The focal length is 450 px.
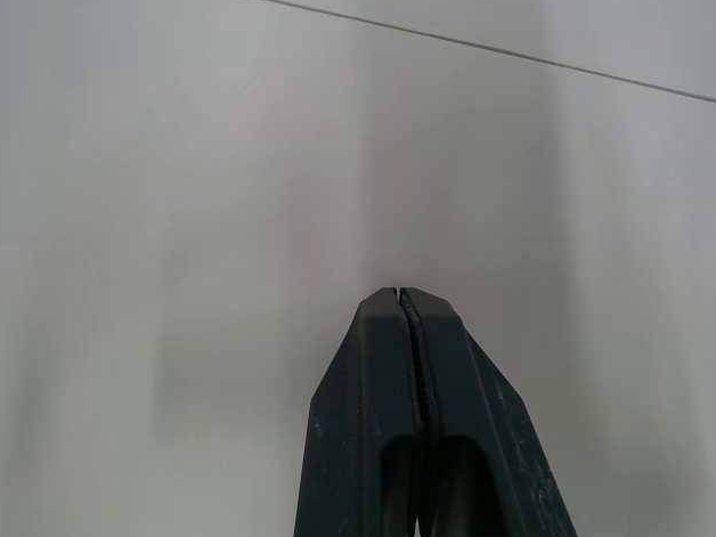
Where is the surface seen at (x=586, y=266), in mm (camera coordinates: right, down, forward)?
(62, -1, 121)

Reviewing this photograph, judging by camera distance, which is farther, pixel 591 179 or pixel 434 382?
pixel 591 179

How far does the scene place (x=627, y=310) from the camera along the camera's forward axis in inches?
4.70

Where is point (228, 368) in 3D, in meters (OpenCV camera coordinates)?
(-0.029, 0.023, 0.103)

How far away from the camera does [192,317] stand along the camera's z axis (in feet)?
0.345

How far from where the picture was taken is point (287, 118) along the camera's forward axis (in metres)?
0.120

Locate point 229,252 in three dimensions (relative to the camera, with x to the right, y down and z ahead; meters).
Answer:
(-0.031, -0.004, 0.109)

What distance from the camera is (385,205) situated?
0.117 m

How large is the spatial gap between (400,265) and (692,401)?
0.082 metres

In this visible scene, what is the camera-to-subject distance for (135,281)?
0.106 meters

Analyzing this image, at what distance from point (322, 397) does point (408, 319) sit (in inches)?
0.82

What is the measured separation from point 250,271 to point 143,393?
0.119ft

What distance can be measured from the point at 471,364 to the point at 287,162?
0.074 meters

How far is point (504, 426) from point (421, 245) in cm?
6.1

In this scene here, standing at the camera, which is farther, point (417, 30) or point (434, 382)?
point (417, 30)

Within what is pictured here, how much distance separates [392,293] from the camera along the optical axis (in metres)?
0.094

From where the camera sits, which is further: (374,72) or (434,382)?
(374,72)

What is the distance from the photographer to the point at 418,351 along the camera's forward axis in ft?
0.227

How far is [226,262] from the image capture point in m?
0.109

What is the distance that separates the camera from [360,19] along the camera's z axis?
0.428 ft
